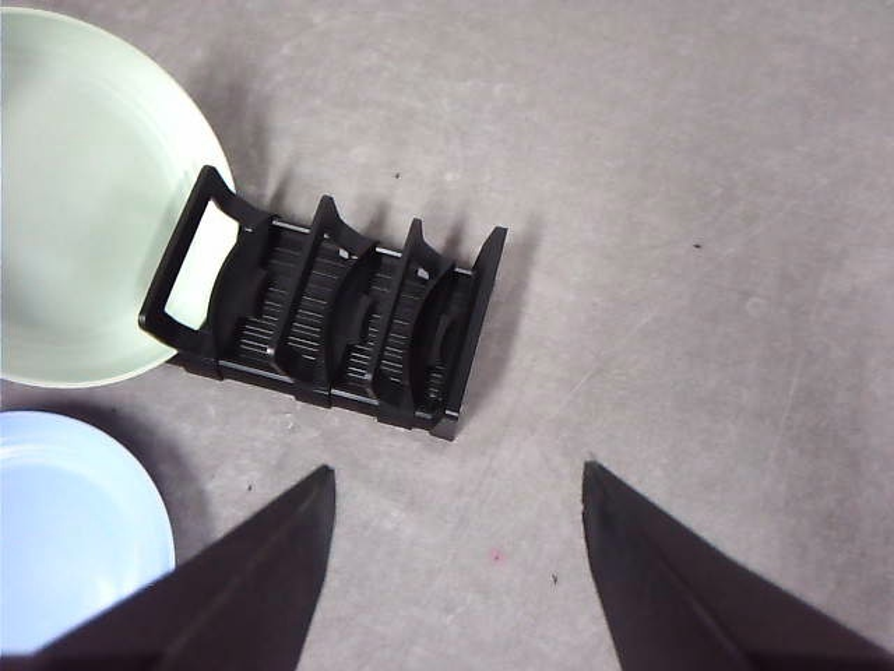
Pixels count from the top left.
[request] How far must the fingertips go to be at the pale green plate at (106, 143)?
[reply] ~0.363 m
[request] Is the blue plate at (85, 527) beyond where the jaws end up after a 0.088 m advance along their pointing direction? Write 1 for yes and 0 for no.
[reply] 1
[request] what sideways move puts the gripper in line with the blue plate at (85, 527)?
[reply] 0.219 m left
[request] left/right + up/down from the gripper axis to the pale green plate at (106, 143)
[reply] 0.211 m left, 0.041 m up
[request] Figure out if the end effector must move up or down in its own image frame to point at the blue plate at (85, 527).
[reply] down
